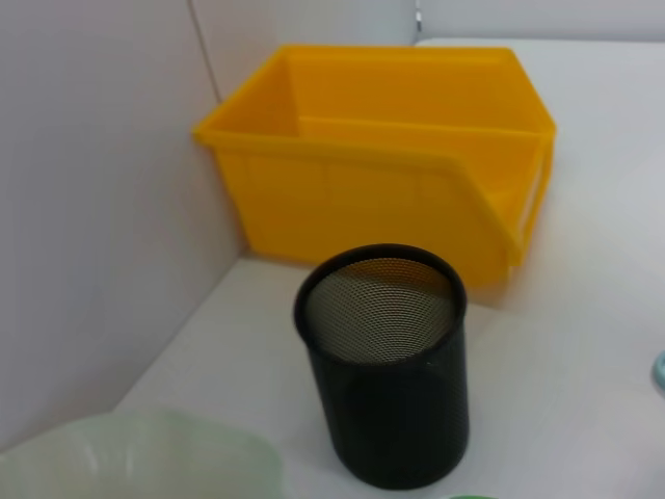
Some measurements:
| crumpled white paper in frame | NO |
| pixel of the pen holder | (x=383, y=384) |
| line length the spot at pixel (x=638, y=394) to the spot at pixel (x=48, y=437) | 12.6 in |
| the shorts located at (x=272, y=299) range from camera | Not found |
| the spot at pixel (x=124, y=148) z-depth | 15.1 in |
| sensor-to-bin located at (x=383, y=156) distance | 14.8 in |
